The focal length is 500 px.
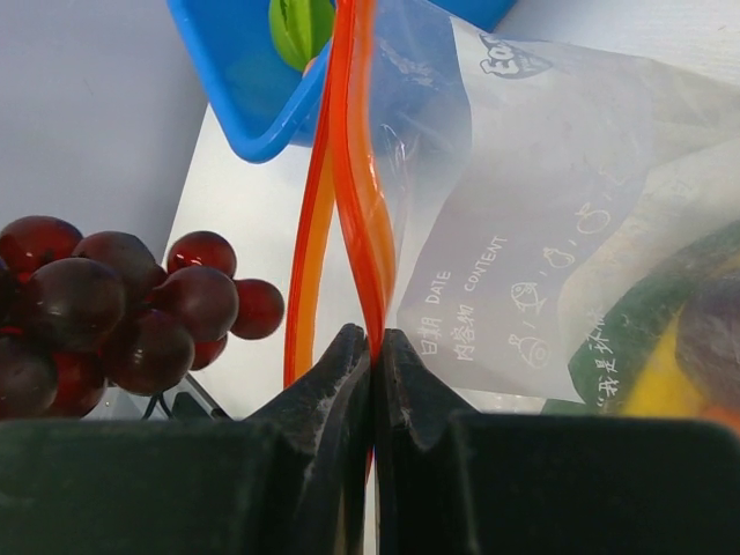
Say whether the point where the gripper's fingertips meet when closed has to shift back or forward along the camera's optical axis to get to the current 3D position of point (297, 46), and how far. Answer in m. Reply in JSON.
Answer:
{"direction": "forward", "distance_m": 0.307}

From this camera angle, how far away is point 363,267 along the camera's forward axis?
5.12 inches

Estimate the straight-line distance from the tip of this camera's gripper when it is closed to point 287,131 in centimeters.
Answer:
20.9

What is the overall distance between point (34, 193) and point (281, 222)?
12.27 inches

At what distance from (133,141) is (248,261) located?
0.240 metres

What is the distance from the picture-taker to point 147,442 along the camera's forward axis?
0.034 meters

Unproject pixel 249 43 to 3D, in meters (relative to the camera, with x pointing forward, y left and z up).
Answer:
(0.452, 0.109, 0.213)

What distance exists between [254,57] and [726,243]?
390 millimetres

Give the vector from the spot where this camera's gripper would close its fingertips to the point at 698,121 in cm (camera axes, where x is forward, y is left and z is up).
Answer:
(14.3, -19.7, 11.1)

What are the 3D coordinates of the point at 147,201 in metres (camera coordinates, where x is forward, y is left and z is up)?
(0.669, 0.296, 0.101)

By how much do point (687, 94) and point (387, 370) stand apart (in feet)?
0.960

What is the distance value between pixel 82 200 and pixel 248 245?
24.3 cm

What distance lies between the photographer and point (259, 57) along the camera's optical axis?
1.473 ft

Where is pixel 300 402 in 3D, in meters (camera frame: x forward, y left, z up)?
(0.091, 0.013, -0.023)

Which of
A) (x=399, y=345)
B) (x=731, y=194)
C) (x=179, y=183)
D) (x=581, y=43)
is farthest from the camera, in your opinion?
(x=179, y=183)

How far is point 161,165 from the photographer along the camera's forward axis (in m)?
0.660

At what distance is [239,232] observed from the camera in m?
0.557

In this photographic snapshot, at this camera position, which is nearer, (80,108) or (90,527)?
(90,527)

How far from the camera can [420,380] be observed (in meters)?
0.102

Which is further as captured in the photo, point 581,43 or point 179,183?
point 179,183

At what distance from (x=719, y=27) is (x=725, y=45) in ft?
0.039

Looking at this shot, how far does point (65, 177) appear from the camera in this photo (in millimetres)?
596

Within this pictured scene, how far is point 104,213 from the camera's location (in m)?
0.641

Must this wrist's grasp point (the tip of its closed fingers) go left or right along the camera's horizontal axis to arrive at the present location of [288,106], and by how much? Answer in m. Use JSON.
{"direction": "left", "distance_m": 0.052}

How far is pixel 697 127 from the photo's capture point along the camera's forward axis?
294 millimetres

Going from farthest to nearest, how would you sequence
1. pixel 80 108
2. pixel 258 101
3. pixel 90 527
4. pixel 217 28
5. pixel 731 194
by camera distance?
pixel 80 108 → pixel 217 28 → pixel 258 101 → pixel 731 194 → pixel 90 527

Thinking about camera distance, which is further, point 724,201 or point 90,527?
point 724,201
